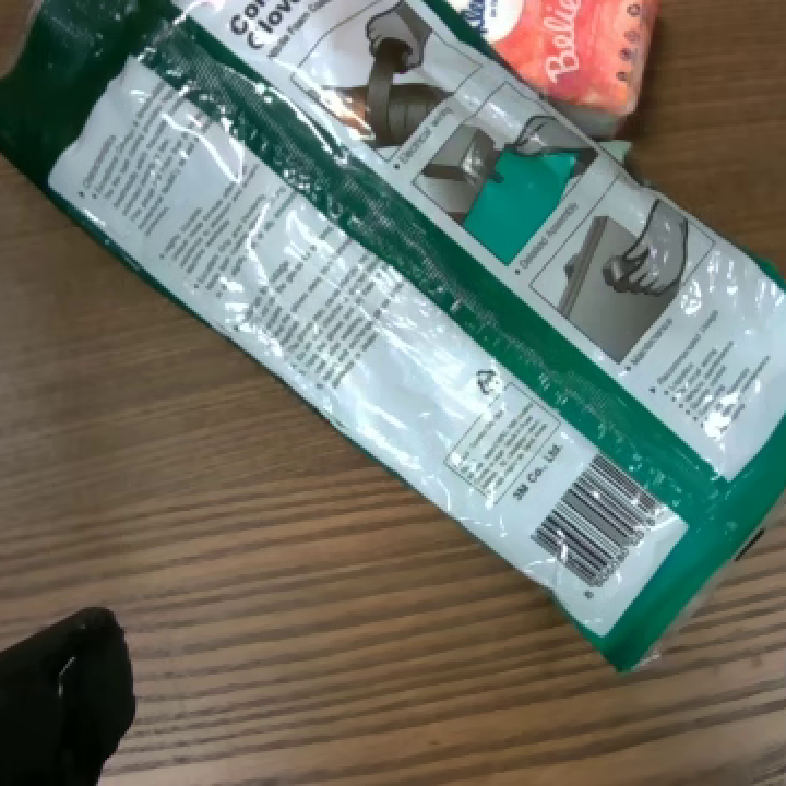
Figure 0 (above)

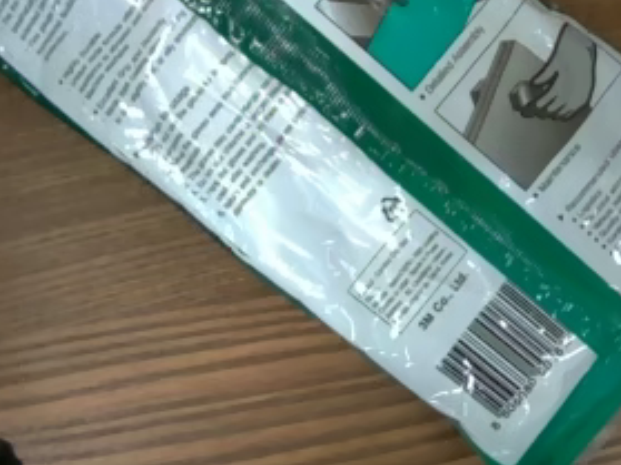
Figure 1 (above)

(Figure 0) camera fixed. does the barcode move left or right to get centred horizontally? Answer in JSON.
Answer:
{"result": "left"}
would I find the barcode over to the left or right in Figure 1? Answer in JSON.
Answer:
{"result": "right"}
